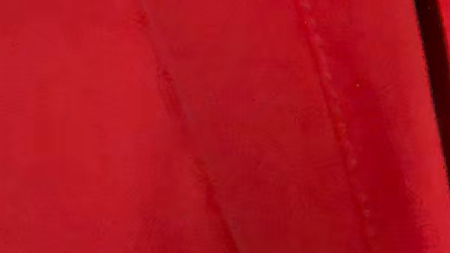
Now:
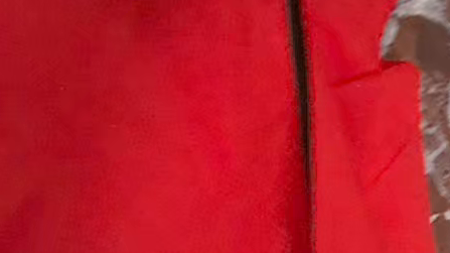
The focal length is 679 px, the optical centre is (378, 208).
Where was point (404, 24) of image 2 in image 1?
out of view
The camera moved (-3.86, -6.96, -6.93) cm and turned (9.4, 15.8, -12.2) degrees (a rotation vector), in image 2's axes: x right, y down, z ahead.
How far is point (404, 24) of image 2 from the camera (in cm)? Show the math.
Match in image 1: out of view, so can't triangulate
Depth ≈ 26.7 cm
